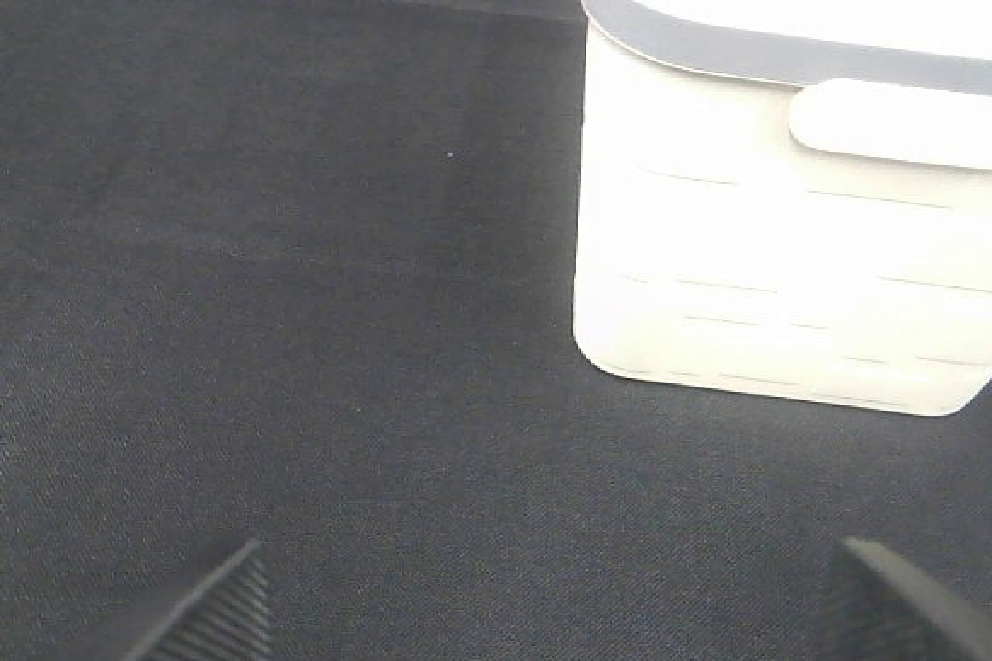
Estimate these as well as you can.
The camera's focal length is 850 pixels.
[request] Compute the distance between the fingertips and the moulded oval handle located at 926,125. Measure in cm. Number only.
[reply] 24.5
